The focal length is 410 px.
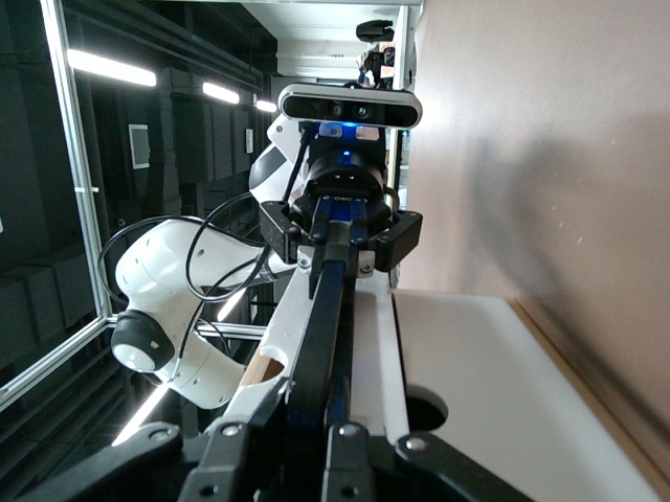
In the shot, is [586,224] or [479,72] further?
[479,72]

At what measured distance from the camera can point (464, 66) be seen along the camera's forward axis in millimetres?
622

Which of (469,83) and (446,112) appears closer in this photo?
(469,83)

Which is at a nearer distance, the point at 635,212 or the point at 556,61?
the point at 635,212

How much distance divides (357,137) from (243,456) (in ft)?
0.855

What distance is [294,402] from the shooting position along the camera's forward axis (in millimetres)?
133

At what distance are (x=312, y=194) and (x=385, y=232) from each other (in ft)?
0.212

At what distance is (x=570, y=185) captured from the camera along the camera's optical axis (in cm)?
28.2

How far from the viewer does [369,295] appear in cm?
32.8

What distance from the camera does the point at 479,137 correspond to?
515 millimetres

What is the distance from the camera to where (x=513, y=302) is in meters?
0.356

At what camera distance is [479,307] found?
0.333 m

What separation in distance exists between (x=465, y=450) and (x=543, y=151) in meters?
0.251

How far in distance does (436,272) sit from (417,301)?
1.450 ft

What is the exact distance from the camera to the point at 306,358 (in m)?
0.151

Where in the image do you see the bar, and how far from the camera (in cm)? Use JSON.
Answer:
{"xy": [320, 336], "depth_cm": 16.4}

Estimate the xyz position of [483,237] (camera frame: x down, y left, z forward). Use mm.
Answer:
(-18, -173, 481)

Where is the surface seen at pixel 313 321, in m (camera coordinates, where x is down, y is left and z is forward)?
(0.030, 0.010, 0.174)
